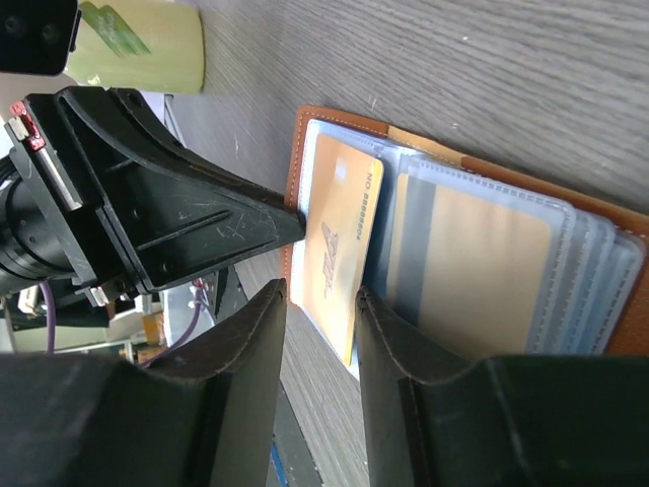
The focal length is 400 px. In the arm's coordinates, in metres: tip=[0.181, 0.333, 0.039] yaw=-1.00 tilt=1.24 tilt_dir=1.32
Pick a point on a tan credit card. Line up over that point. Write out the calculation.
Tan credit card: pixel (348, 177)
Where the gripper would land: (372, 285)
Offset right in the image ≈ 0.003 m
Offset up in the image ≈ 0.042 m
Image right, in the arm's axes = (cos(yaw), sin(yaw)) = (cos(-1.00), sin(-1.00)) = (0.540, -0.841)
Image up, in the arm's axes = (-sin(yaw), cos(yaw)) = (0.841, 0.540)
Move = offset right × image right + offset up × image up = 0.003 × (0.540, -0.841) + 0.042 × (0.841, 0.540) = (0.037, 0.020) m
Goal = tip + move = (0.181, 0.333) + (0.037, 0.020) = (0.218, 0.353) m
Length of the move = √(0.037² + 0.020²) = 0.042 m
Already lined up (within 0.02 m)? 0.042 ≥ 0.02, so no
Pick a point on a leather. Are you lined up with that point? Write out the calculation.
Leather: pixel (630, 339)
Where the gripper would land: (372, 285)
Offset right in the image ≈ 0.092 m
Offset up in the image ≈ 0.006 m, after correcting for the viewing angle (in raw pixels, the point is below the landing spot)
Image right, in the arm's axes = (cos(yaw), sin(yaw)) = (cos(-1.00), sin(-1.00)) = (0.540, -0.841)
Image up, in the arm's axes = (-sin(yaw), cos(yaw)) = (0.841, 0.540)
Move = offset right × image right + offset up × image up = 0.092 × (0.540, -0.841) + 0.006 × (0.841, 0.540) = (0.055, -0.074) m
Goal = tip + move = (0.181, 0.333) + (0.055, -0.074) = (0.236, 0.259) m
Length of the move = √(0.055² + (-0.074)²) = 0.092 m
Lined up (within 0.02 m)? 0.092 ≥ 0.02, so no
